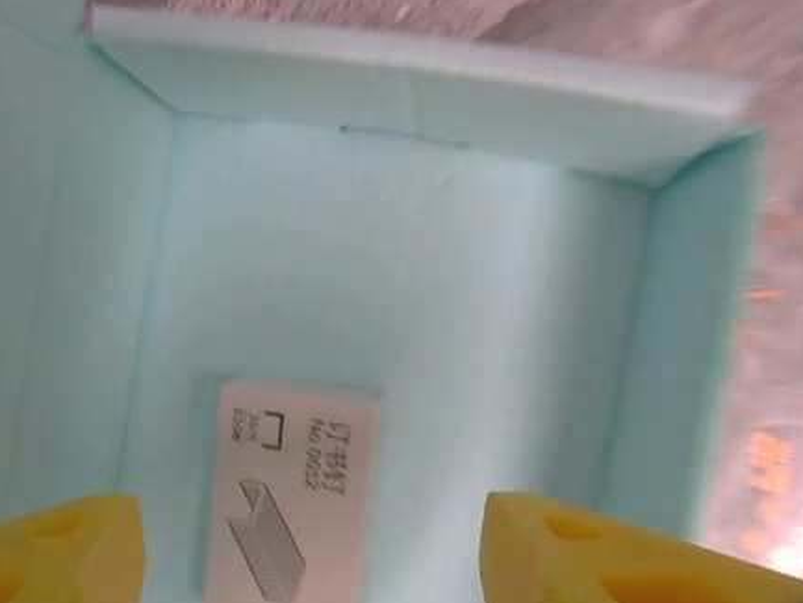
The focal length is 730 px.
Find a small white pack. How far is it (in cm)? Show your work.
Location: (288, 548)
Endpoints: (212, 524), (365, 538)
Apparent size = √((365 - 212)² + (538 - 524)²) = 154 px
Actual size ≈ 2.9 cm
Depth = focal length × actual size / apparent size = 730 × 2.9 / 154 = 13.7 cm
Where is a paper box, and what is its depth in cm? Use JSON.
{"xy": [440, 281], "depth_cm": 14.7}
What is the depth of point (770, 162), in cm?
13.4
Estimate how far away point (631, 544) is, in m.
0.074
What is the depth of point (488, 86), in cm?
10.7
